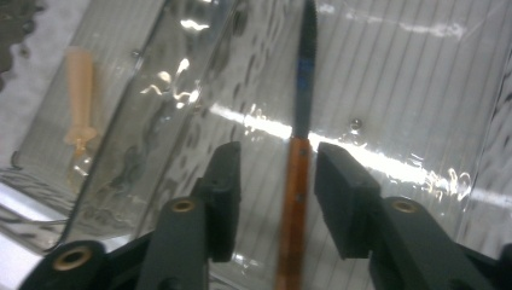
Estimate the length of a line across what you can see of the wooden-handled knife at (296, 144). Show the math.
True size ≈ 1.4 cm
Endpoints: (289, 144), (309, 146)
Size in the image = √((309 - 289)² + (146 - 144)²) = 20 px
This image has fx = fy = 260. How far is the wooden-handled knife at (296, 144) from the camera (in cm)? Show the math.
Distance = focal length × true size / size in the image = 260 × 1.4 / 20 = 18.2 cm
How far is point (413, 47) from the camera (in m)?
0.180
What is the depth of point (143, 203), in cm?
17.1
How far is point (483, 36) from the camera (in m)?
0.174
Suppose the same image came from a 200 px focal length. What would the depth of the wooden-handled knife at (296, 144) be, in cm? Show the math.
Distance = focal length × true size / size in the image = 200 × 1.4 / 20 = 14.0 cm
